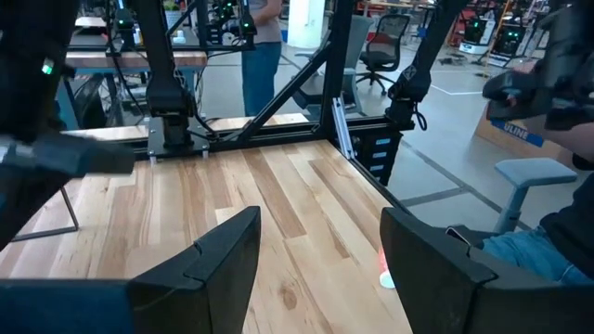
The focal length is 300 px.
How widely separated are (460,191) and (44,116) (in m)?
2.53

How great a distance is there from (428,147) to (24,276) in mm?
2999

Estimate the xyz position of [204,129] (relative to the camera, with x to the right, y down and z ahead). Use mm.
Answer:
(-224, -95, 713)

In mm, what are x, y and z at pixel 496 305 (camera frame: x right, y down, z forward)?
(37, 25, 55)

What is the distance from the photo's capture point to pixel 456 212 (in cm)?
206.5

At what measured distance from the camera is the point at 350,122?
2.773 ft

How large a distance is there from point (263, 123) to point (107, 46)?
4.288ft

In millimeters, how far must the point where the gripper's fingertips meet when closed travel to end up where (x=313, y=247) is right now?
373

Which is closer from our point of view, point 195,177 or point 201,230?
point 201,230

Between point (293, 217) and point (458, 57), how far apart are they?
638.6cm

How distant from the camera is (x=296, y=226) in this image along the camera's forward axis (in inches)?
19.88

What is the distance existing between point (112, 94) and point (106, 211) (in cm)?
241.8

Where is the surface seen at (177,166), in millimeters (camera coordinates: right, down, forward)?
(-257, -6, 636)

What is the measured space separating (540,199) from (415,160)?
0.94m

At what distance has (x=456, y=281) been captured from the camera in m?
0.07

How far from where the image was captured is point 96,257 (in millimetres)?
421

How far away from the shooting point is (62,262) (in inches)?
16.17

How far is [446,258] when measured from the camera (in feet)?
0.23

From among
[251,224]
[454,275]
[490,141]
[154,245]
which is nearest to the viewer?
[454,275]

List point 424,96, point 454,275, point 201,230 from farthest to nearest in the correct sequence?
point 424,96 > point 201,230 > point 454,275

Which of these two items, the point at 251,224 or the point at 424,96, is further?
the point at 424,96

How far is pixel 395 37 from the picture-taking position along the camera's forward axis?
3790 mm

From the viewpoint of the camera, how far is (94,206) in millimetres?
511

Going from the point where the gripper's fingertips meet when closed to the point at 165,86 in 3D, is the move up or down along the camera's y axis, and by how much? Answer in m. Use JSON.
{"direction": "up", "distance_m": 0.182}

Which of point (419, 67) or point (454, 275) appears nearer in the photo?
point (454, 275)

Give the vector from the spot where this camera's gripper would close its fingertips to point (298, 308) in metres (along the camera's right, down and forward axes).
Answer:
(-0.011, 0.157, 0.269)

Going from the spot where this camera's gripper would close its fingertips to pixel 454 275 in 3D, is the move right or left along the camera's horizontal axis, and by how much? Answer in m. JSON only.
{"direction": "right", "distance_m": 0.024}
